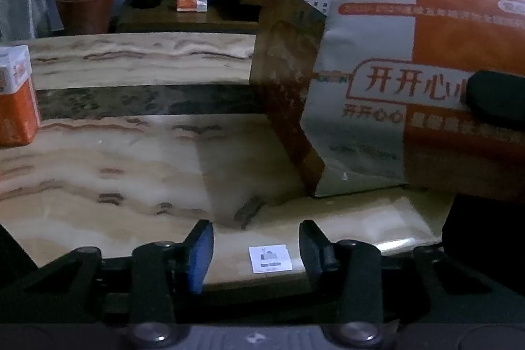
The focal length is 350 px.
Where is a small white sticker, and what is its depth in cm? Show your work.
Pixel: (270, 259)
Endpoints: (250, 260), (290, 258)
Apparent size = sqrt((290 - 250)^2 + (260 - 258)^2) = 40 px
Actual size ≈ 4.3 cm
Distance from the camera = focal length * actual size / apparent size = 350 * 4.3 / 40 = 37.6 cm
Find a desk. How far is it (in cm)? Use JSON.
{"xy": [123, 180], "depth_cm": 41.5}
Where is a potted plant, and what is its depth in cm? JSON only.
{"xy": [85, 10], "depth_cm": 114.7}
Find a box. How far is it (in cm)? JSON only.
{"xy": [288, 76], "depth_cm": 48.6}
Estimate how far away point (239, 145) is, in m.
0.507
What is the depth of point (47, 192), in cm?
37.5
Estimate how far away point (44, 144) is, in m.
0.439
